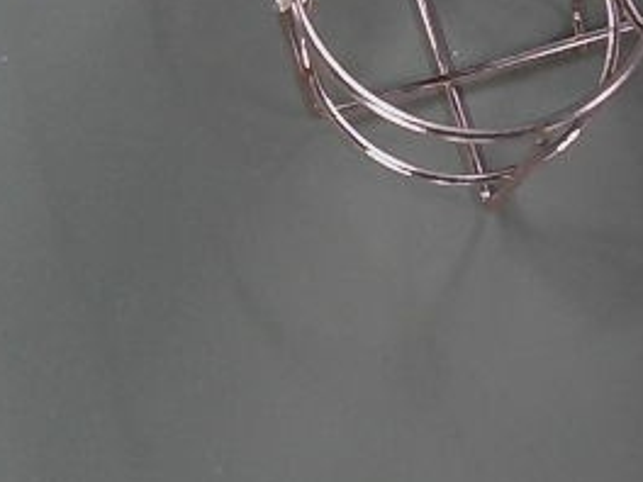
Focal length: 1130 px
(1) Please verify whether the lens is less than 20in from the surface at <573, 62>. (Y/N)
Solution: Y
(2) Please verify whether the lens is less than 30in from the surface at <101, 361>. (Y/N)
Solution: Y
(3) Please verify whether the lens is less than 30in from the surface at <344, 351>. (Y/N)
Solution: Y
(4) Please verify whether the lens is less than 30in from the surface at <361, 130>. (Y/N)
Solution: Y
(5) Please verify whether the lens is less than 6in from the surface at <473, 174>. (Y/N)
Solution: N
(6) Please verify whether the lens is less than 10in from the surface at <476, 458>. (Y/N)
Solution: N
